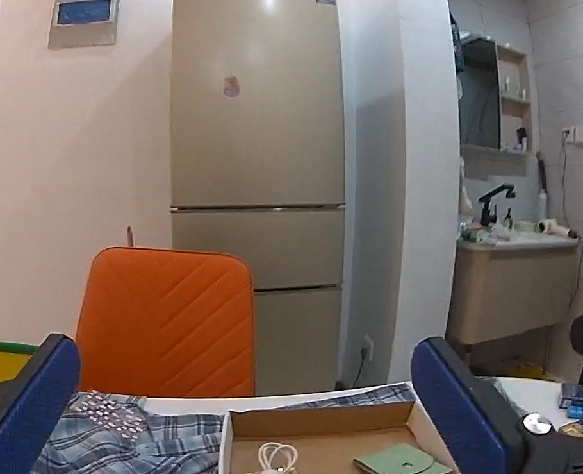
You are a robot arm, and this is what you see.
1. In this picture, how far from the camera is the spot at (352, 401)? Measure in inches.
about 21.2in
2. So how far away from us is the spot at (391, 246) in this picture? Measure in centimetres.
about 142.2cm
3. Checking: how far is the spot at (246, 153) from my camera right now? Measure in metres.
about 1.097m
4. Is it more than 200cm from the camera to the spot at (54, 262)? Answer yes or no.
no
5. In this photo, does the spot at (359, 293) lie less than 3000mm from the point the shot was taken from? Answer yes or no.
yes
